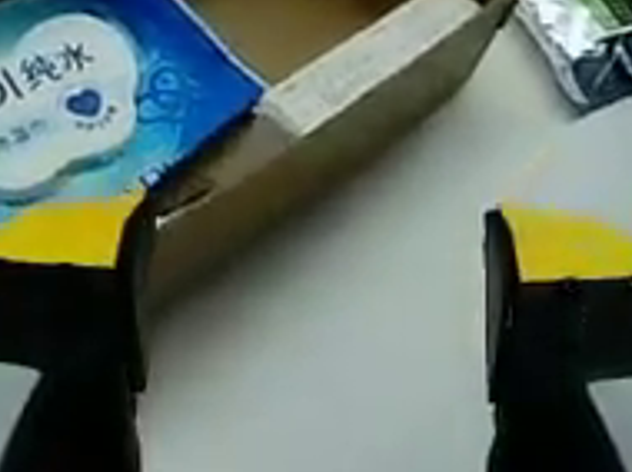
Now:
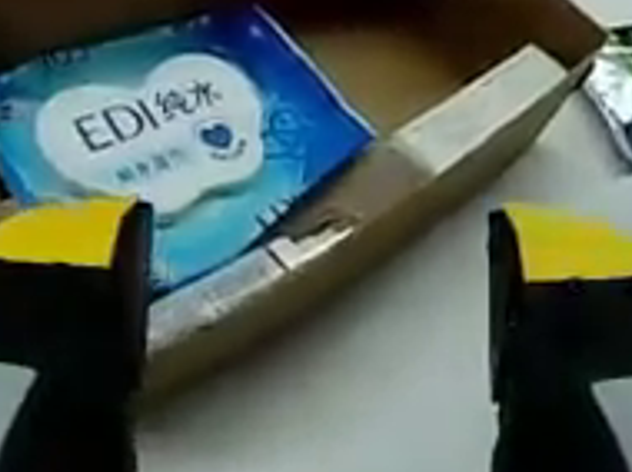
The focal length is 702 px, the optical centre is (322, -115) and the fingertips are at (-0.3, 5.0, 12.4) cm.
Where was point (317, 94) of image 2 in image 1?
[203, 50]
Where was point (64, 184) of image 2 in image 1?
out of view
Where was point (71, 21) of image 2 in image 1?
out of view
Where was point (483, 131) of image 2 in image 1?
[370, 81]
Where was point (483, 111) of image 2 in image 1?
[377, 58]
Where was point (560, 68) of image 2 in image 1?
[473, 3]
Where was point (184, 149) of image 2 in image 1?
[48, 119]
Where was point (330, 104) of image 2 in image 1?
[219, 59]
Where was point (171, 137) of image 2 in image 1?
[34, 107]
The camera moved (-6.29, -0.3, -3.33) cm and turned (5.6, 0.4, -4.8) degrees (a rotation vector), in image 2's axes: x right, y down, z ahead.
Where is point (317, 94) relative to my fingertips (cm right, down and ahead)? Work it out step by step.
In image 1: (203, 50)
Lens distortion: small
With the camera's turn undone = (203, 50) rotated by (-5.6, -0.4, 4.8) degrees = (178, 113)
Parallax in x = 178 − 317 = -139 px
Pixels from centre = 178 − 322 = -144 px
Depth = (focal length × move right − pixels from centre × move ahead) ÷ parallax = (702 × (-6.29) − (-144) × (-3.33)) ÷ (-139) = (-4415.58 − 479.52) ÷ (-139) = -4895.1 ÷ (-139) = 35.2 cm
Right of the camera ≈ -0.2 cm
Down from the camera ≈ 10.8 cm
From the fingertips = (right, down, depth) − fingertips = (-0.2, 10.8, 35.2) − (-0.3, 5.0, 12.4) = (0.1, 5.8, 22.8) cm
Would the fingertips close on that exact spot? no
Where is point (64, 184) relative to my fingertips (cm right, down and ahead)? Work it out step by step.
In image 1: out of view, so can't triangulate
Depth ≈ 24.5 cm
Right of the camera ≈ -10.1 cm
Down from the camera ≈ 11.7 cm
From the fingertips = (right, down, depth) − fingertips = (-10.1, 11.7, 24.5) − (-0.3, 5.0, 12.4) = (-9.8, 6.7, 12.1) cm
Would the fingertips close on that exact spot? no
